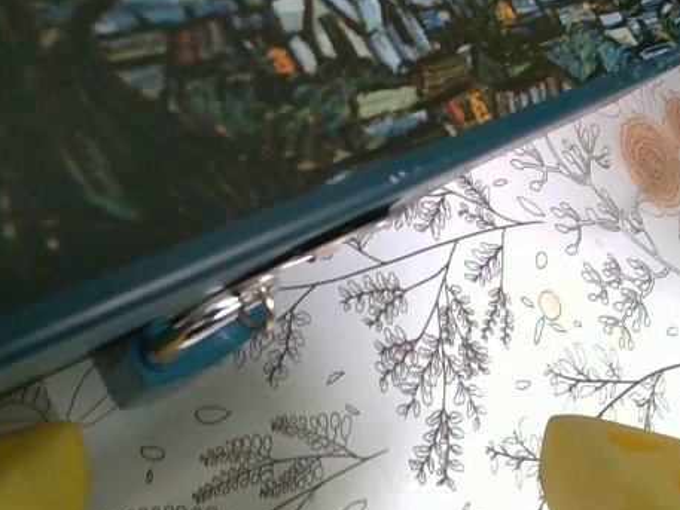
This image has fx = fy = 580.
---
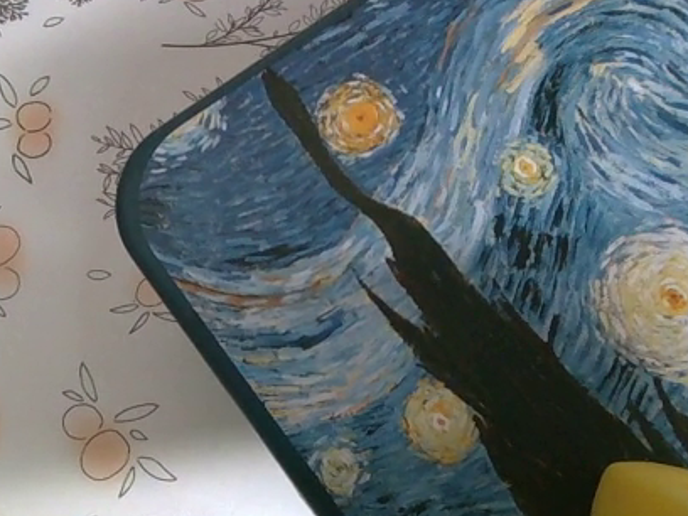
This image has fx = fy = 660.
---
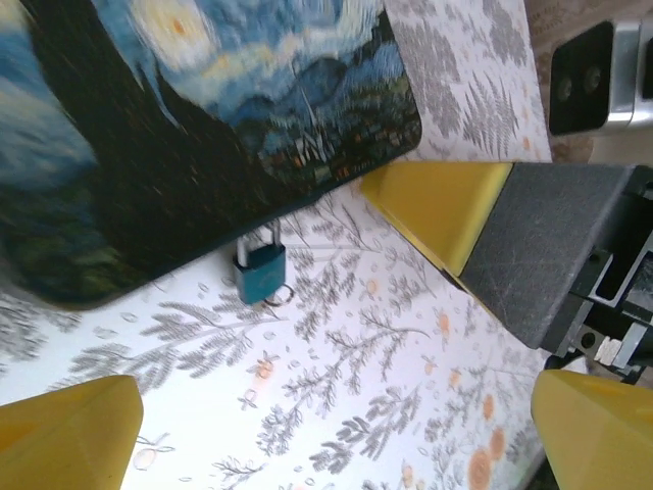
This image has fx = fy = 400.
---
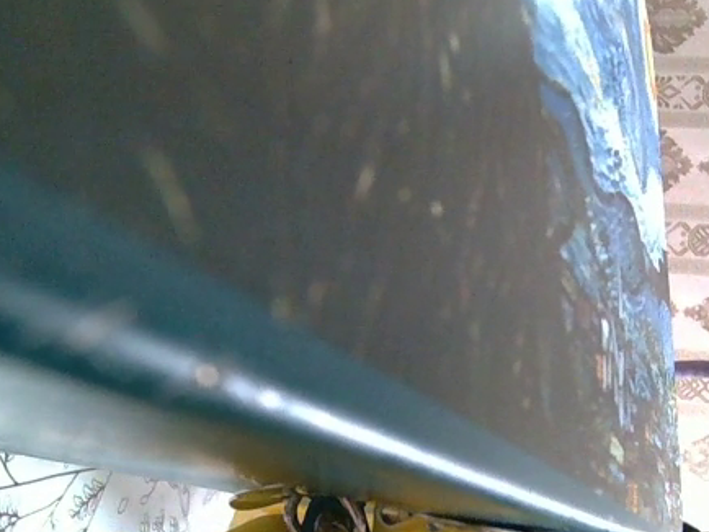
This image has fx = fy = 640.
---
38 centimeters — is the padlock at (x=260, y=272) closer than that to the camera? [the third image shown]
Yes
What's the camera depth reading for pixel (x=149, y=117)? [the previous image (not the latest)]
10.2 centimeters
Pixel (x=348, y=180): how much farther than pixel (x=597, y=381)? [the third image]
7.0 centimeters
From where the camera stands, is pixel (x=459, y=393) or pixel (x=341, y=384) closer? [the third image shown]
Pixel (x=341, y=384)
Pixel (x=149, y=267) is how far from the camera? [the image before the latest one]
9.8 centimeters
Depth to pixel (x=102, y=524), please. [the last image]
17.6 centimeters
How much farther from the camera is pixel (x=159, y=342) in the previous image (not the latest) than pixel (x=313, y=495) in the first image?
5.1 centimeters
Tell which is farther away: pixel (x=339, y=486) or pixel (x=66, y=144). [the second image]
Pixel (x=66, y=144)
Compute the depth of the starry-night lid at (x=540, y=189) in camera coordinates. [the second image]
10.4 centimeters
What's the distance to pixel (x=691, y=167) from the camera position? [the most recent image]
63.8 centimeters
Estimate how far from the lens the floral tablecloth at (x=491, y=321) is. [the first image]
16.0 centimeters
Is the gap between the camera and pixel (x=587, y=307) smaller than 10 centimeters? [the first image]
No
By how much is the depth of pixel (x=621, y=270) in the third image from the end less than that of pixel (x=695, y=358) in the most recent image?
52.6 centimeters
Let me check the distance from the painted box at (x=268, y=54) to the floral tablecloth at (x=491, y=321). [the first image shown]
12.0 centimeters
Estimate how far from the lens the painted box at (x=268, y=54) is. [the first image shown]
5.6 centimeters
